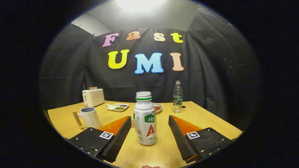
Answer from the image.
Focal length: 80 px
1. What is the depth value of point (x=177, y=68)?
816 millimeters
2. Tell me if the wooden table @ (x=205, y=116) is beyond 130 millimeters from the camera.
yes
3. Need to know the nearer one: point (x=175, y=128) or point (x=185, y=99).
point (x=175, y=128)
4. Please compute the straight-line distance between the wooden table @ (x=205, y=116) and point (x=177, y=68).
665 millimeters
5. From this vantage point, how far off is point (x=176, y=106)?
437 millimeters
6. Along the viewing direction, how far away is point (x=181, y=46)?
810 millimeters
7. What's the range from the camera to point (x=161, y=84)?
826 millimeters
